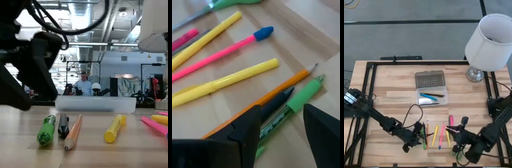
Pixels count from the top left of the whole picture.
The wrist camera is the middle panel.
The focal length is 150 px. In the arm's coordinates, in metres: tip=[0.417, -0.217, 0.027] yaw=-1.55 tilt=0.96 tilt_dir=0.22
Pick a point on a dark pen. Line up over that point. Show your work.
Dark pen: at (275, 103)
Where the gripper would land: (289, 124)
Offset right in the image ~ -0.011 m
Offset up in the image ~ 0.018 m
Image right, in the arm's axes = (cos(yaw), sin(yaw)) = (cos(-1.55), sin(-1.55)) = (0.021, -1.000)
Image up, in the arm's axes = (-sin(yaw), cos(yaw)) = (1.000, 0.021)
Move = offset right * image right + offset up * image up = -0.011 * (0.021, -1.000) + 0.018 * (1.000, 0.021) = (0.018, 0.011) m
New position = tip + move = (0.417, -0.217) + (0.018, 0.011) = (0.435, -0.206) m
Distance to move = sqrt(0.018**2 + 0.011**2) = 0.021 m
Lined up before the move (within 0.02 m)? 0.021 >= 0.02, so no
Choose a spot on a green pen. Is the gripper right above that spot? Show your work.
Green pen: at (298, 99)
Where the gripper would land: (289, 124)
Offset right in the image ~ 0.011 m
Offset up in the image ~ 0.019 m
Image right, in the arm's axes = (cos(yaw), sin(yaw)) = (cos(-1.55), sin(-1.55)) = (0.021, -1.000)
Image up, in the arm's axes = (-sin(yaw), cos(yaw)) = (1.000, 0.021)
Move = offset right * image right + offset up * image up = 0.011 * (0.021, -1.000) + 0.019 * (1.000, 0.021) = (0.019, -0.011) m
New position = tip + move = (0.417, -0.217) + (0.019, -0.011) = (0.436, -0.228) m
Distance to move = sqrt(0.019**2 + (-0.011)**2) = 0.022 m
Lined up (within 0.02 m)? 0.022 >= 0.02, so no
